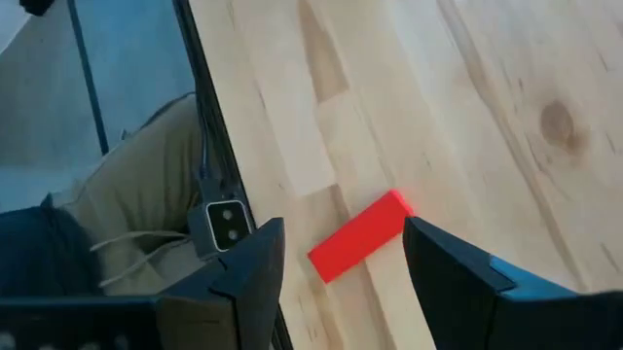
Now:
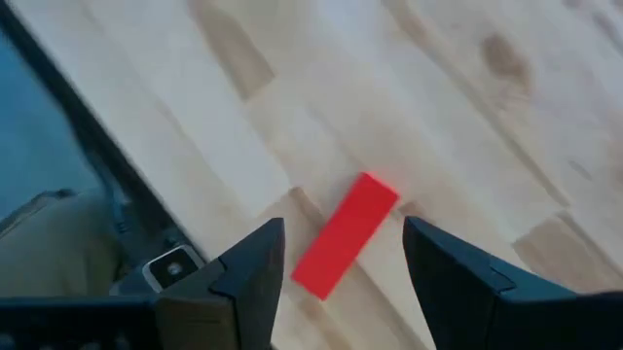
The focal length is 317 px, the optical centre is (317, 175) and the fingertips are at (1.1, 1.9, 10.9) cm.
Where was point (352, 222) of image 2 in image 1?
[369, 227]
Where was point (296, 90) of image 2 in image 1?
[361, 106]
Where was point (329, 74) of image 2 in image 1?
[392, 100]
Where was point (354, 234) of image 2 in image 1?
[367, 238]
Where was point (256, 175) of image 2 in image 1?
[309, 165]
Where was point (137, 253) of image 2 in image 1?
[207, 195]
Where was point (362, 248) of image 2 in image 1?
[372, 252]
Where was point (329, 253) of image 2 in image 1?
[342, 246]
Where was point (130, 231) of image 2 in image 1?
[208, 177]
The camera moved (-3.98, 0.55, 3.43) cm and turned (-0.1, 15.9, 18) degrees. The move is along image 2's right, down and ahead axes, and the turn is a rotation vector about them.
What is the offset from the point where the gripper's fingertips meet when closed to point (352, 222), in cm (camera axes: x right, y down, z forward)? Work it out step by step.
Same point in image 1: (369, 227)
Lens distortion: small
Corrected for the turn = (369, 227) rotated by (0.1, -15.9, -18) degrees = (295, 221)
Parallax in x = 295 - 352 = -57 px
Pixels from centre = 295 - 317 = -22 px
Depth = (focal length × move right - pixels from centre × move ahead) / parallax = (317 × (-3.98) - (-22) × 3.43) / (-57) = (-1261.66 - (-75.46)) / (-57) = -1186.2 / (-57) = 20.8 cm
Right of the camera = (x - centre x) × depth / focal length = (352 - 317) × 20.8 / 317 = 2.3 cm
Down from the camera = (y - centre y) × depth / focal length = (222 - 175) × 20.8 / 317 = 3.1 cm
From the fingertips = (right, down, depth) - fingertips = (2.3, 3.1, 20.8) - (1.1, 1.9, 10.9) = (1.2, 1.2, 9.9) cm
Would the fingertips close on that exact spot? no
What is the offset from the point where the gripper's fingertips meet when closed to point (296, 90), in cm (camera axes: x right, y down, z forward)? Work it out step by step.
Same point in image 1: (361, 106)
Lens distortion: small
Corrected for the turn = (361, 106) rotated by (0.1, -15.9, -18) degrees = (250, 108)
Parallax in x = 250 - 296 = -46 px
Pixels from centre = 250 - 317 = -67 px
Depth = (focal length × move right - pixels from centre × move ahead) / parallax = (317 × (-3.98) - (-67) × 3.43) / (-46) = (-1261.66 - (-229.81)) / (-46) = -1031.85 / (-46) = 22.4 cm
Right of the camera = (x - centre x) × depth / focal length = (296 - 317) × 22.4 / 317 = -1.5 cm
Down from the camera = (y - centre y) × depth / focal length = (90 - 175) × 22.4 / 317 = -6.0 cm
From the fingertips = (right, down, depth) - fingertips = (-1.5, -6.0, 22.4) - (1.1, 1.9, 10.9) = (-2.6, -7.9, 11.5) cm
Would the fingertips close on that exact spot? no
